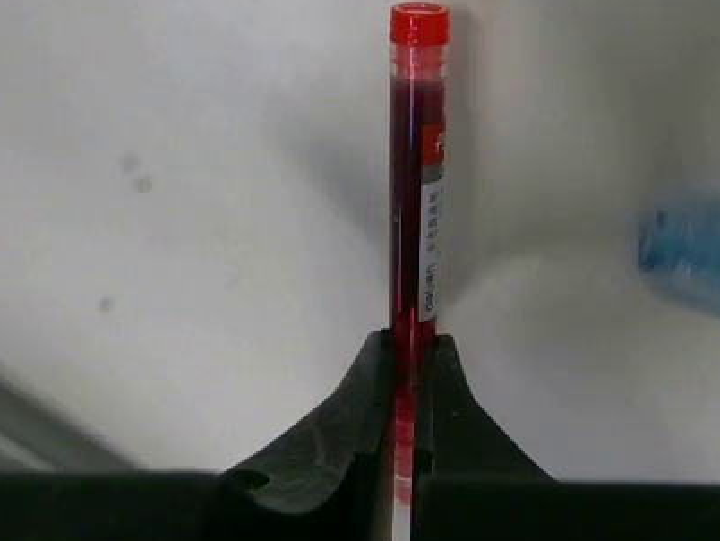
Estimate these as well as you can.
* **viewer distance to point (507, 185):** 14 centimetres
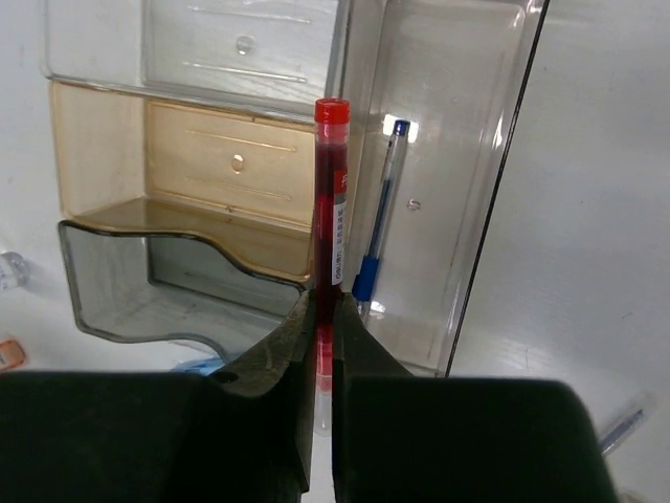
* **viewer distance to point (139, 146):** 29 centimetres
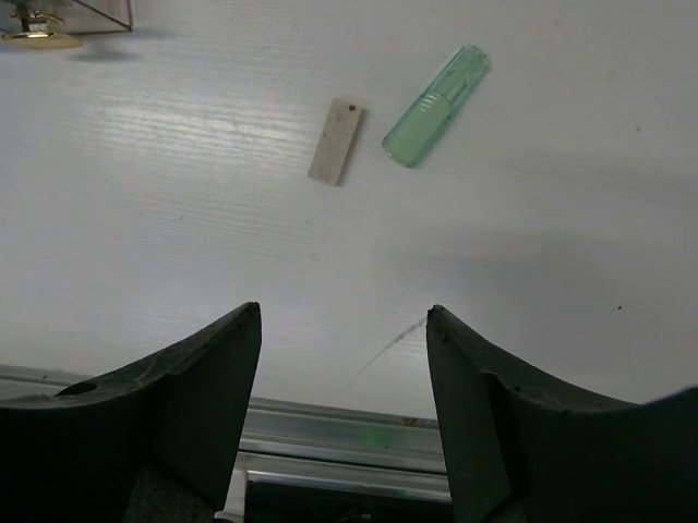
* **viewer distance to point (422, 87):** 28 centimetres
